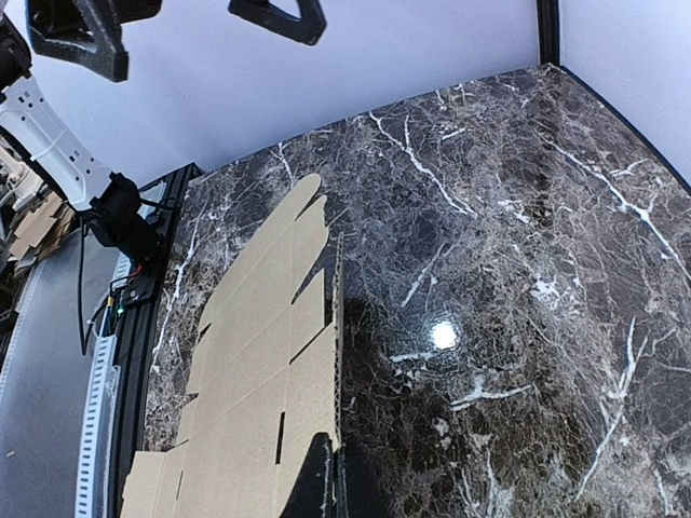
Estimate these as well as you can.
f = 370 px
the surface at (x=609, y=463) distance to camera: 20.6 cm
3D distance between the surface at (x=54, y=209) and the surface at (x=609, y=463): 112.7 cm
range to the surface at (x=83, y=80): 51.2 cm
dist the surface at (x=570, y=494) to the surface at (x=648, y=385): 11.4 cm
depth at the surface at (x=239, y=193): 56.2 cm
